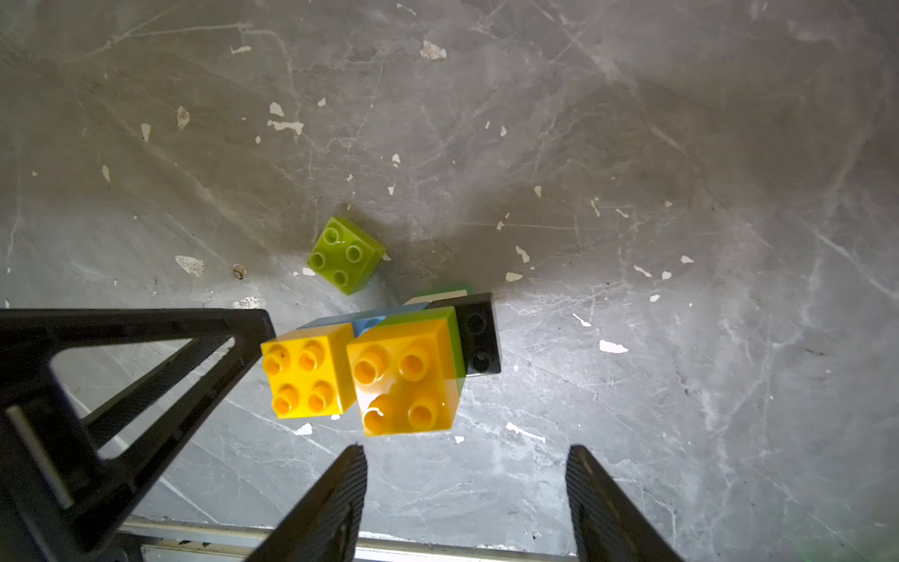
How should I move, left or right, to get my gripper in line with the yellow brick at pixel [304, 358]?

From what I can see, left.

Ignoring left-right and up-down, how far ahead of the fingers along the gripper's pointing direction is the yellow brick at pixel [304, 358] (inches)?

Looks like 1.5 inches.

